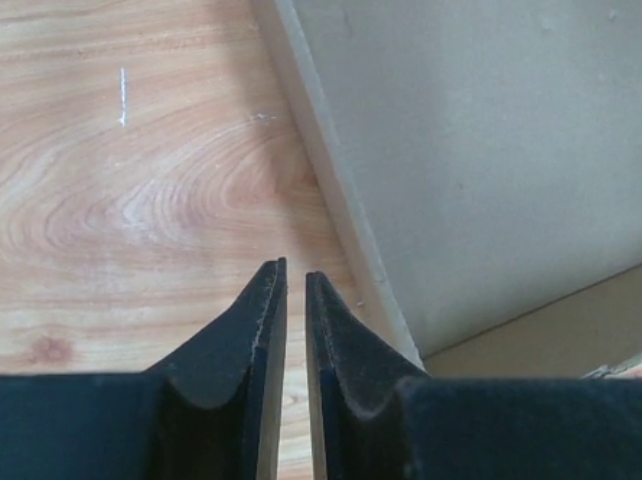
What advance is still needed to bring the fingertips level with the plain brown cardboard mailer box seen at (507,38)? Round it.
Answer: 0.12 m
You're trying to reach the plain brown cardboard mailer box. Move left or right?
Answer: right
